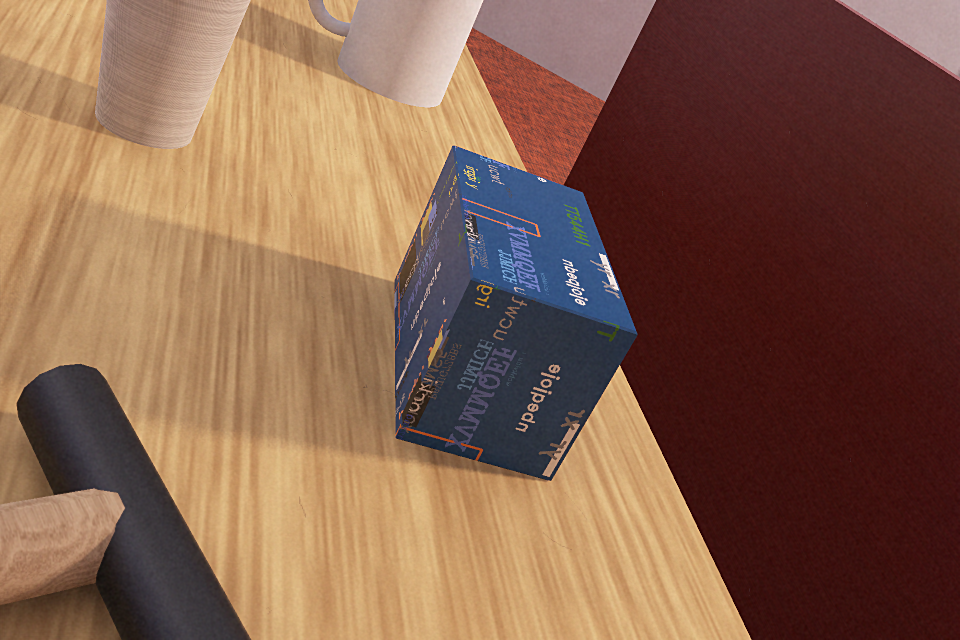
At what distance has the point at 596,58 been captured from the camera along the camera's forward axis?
354.1 centimetres

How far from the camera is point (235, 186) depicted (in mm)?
487

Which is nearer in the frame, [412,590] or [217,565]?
[217,565]

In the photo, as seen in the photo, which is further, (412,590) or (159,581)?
(412,590)

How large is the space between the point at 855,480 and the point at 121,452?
0.684m

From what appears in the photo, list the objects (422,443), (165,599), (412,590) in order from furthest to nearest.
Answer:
(422,443) > (412,590) > (165,599)

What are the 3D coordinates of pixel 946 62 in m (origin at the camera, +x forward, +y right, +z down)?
(3.112, 1.475, -0.814)

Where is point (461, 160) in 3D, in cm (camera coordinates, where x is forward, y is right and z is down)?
(42.5, -0.8, -6.9)

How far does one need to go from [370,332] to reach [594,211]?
987mm

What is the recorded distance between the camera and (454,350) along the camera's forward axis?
352mm

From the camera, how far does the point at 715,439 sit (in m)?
1.000

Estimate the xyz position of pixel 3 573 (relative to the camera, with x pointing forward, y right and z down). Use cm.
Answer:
(23.6, -11.4, 6.1)

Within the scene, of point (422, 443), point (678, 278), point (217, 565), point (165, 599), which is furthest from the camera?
point (678, 278)

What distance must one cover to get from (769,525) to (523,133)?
2.131 meters

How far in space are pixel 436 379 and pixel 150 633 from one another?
14.7 cm

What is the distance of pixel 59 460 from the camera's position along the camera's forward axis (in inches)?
10.73

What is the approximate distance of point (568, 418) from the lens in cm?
37.3

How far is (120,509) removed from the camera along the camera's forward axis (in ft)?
0.849

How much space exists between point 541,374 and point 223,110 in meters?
0.291

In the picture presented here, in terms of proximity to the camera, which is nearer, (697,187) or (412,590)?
(412,590)

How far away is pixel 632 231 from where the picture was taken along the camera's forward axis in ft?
4.146

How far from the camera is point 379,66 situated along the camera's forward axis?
2.207 feet
